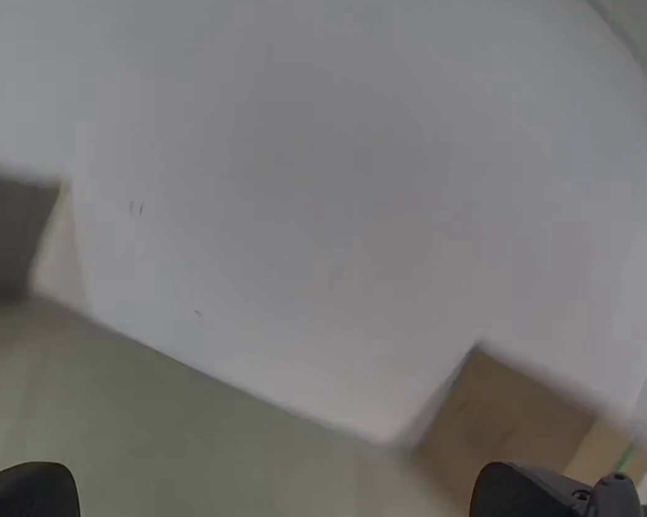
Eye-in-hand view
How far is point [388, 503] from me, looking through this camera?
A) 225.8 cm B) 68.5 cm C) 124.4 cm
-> B
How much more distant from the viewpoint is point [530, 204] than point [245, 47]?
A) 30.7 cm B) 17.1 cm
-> B
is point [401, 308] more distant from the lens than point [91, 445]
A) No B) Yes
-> B
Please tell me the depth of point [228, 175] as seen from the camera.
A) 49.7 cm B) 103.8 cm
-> B
